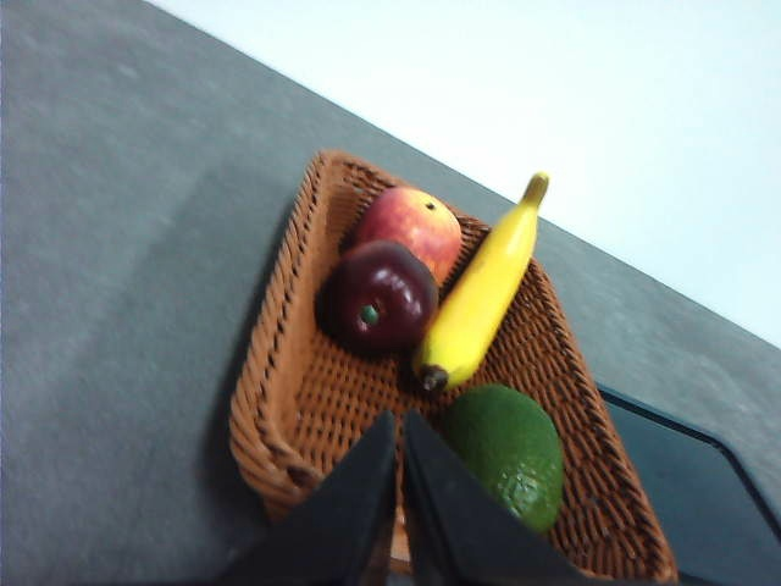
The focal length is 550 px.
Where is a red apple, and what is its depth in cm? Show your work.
Position in the image: (411, 225)
Opposite edges: (366, 210), (461, 250)
Span in pixels = sqrt((461 - 366)^2 + (250 - 210)^2) = 103 px
Actual span ≈ 6.6 cm
Distance = focal length * actual span / span in pixels = 550 * 6.6 / 103 = 35.2 cm
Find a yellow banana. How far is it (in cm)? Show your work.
Position in the image: (478, 299)
Opposite edges: (465, 270), (515, 295)
Span in pixels = sqrt((515 - 465)^2 + (295 - 270)^2) = 56 px
Actual span ≈ 3.8 cm
Distance = focal length * actual span / span in pixels = 550 * 3.8 / 56 = 37.3 cm
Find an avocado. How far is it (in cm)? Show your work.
Position in the image: (507, 453)
Opposite edges: (463, 392), (562, 502)
Span in pixels = sqrt((562 - 463)^2 + (502 - 392)^2) = 148 px
Actual span ≈ 6.6 cm
Distance = focal length * actual span / span in pixels = 550 * 6.6 / 148 = 24.5 cm
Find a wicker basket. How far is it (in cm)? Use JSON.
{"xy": [275, 404], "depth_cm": 19.1}
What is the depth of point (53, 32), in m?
0.436
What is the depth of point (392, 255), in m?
0.298
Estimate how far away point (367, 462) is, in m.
0.097
